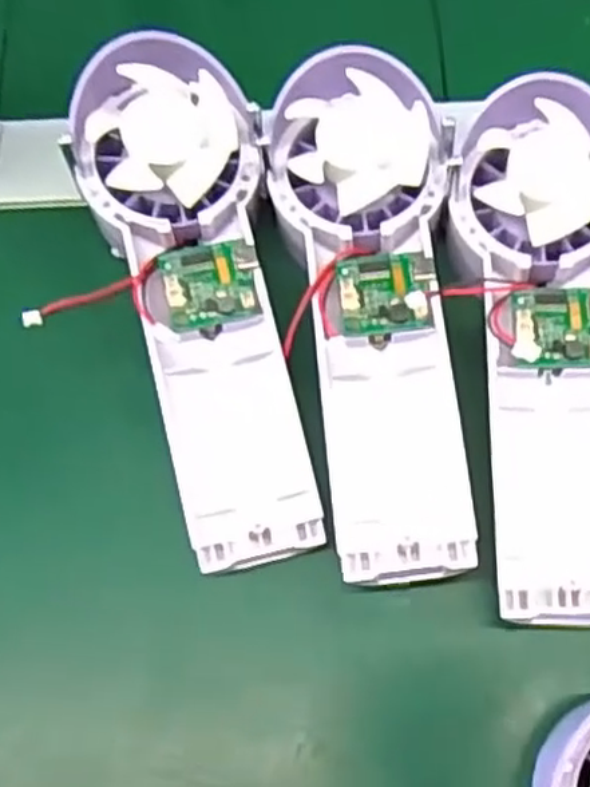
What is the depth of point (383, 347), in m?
0.268
